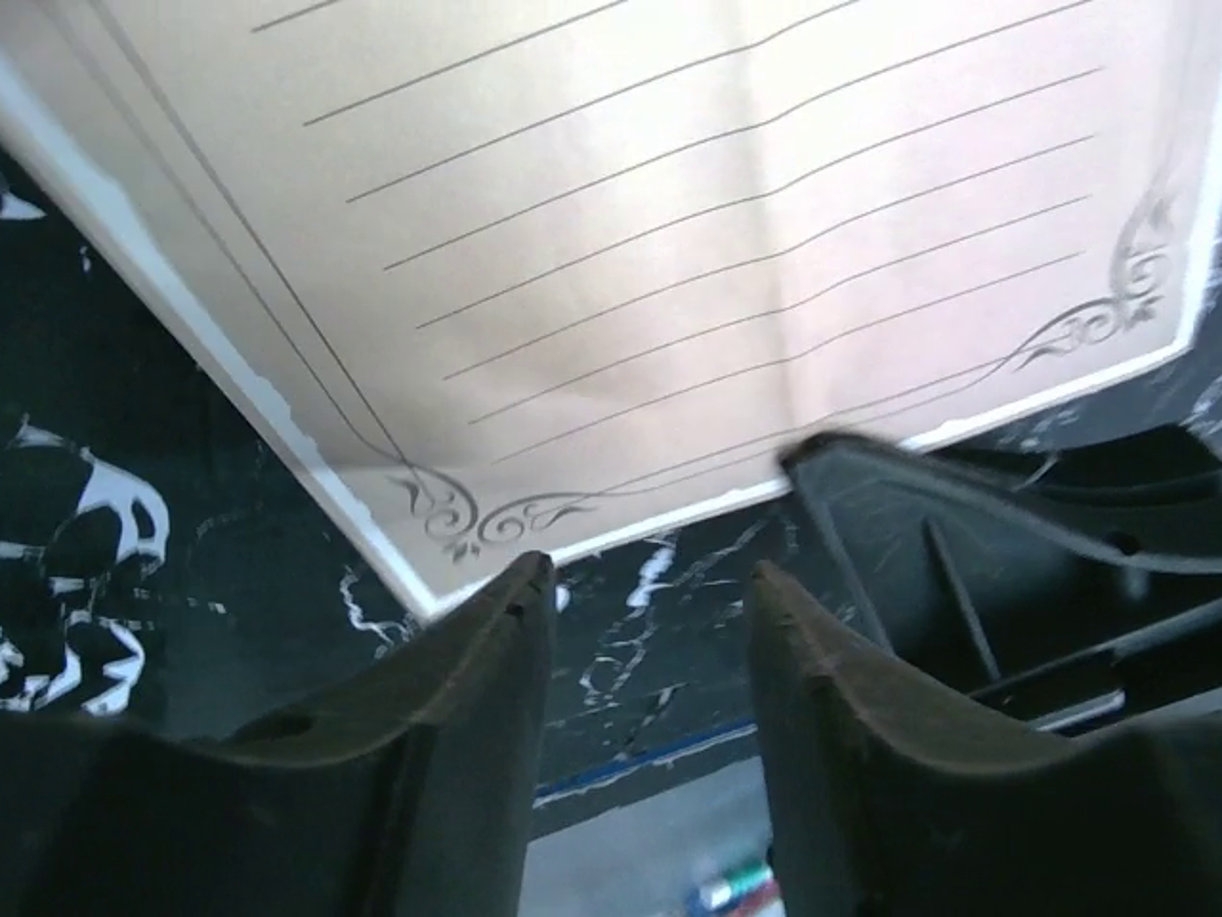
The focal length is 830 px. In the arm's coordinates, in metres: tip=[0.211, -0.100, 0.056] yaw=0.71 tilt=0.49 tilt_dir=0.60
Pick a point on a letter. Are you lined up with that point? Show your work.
Letter: at (686, 251)
Where the gripper would land: (553, 407)
Offset right in the image ≈ 0.030 m
Offset up in the image ≈ 0.029 m
Image right, in the arm's axes = (cos(yaw), sin(yaw)) = (cos(0.71), sin(0.71)) = (0.758, 0.652)
Image up, in the arm's axes = (-sin(yaw), cos(yaw)) = (-0.652, 0.758)
Move = offset right × image right + offset up × image up = 0.030 × (0.758, 0.652) + 0.029 × (-0.652, 0.758) = (0.004, 0.042) m
Target = tip + move = (0.211, -0.100) + (0.004, 0.042) = (0.215, -0.058) m
Distance to move = √(0.004² + 0.042²) = 0.042 m
Lined up (within 0.02 m)? 0.042 ≥ 0.02, so no
